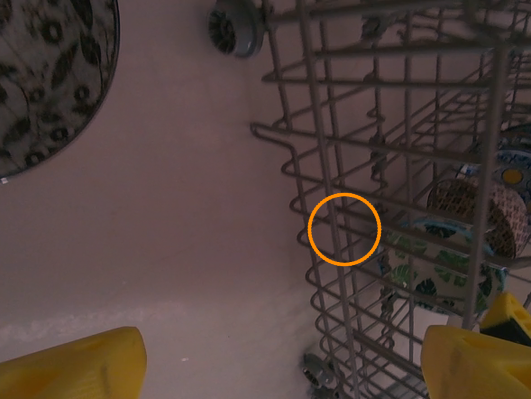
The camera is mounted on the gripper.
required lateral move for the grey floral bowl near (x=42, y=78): Left.
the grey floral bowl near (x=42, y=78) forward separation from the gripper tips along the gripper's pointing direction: 3.3 inches.
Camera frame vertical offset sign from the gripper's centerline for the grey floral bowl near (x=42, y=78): Up.
